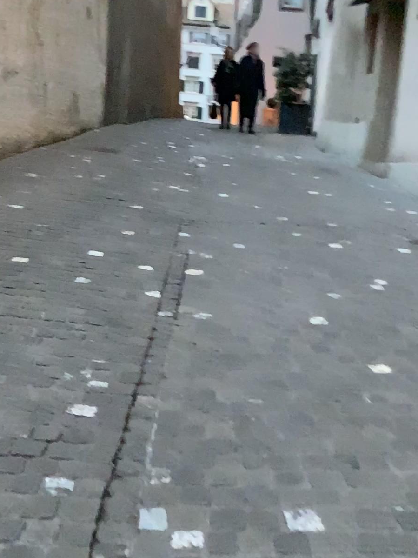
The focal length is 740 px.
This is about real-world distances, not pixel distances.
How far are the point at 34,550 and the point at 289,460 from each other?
0.90 metres

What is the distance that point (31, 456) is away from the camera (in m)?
2.35

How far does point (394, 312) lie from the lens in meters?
3.99

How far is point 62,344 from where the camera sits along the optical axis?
3.28m

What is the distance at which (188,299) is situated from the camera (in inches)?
159

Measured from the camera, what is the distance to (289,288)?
14.2ft

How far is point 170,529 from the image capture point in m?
2.03

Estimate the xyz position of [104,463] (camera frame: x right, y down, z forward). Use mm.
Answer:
(-337, 593, 2361)

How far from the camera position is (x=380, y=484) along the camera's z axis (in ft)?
7.48

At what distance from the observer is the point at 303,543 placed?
197 centimetres

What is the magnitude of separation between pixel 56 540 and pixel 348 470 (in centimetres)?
96

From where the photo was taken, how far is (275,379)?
10.0 feet

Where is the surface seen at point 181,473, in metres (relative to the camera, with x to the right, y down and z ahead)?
(-0.09, 0.62, 2.33)

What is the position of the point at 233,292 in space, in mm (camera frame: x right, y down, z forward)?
(141, 76, 4212)
